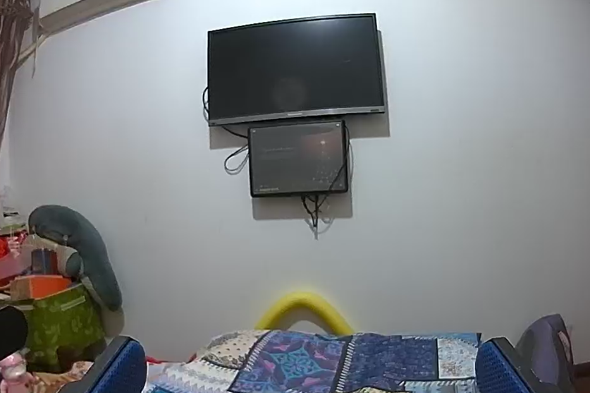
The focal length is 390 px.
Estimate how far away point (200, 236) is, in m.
1.674
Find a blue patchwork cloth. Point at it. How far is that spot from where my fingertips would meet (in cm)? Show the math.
Where the fingertips would meet: at (313, 342), depth: about 12.9 cm
Blue patchwork cloth: at (295, 366), depth: about 81.2 cm
Ahead = object depth - fingertip depth = 81.2 - 12.9 = 68.3 cm
Right of the fingertips: about -3.3 cm
Down from the fingertips: about 24.9 cm
Distance = sqrt(ahead^2 + right^2 + down^2) = sqrt(68.3^2 + (-3.3)^2 + 24.9^2) = 72.8 cm
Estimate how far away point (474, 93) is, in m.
1.474
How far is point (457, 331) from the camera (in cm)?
158.3
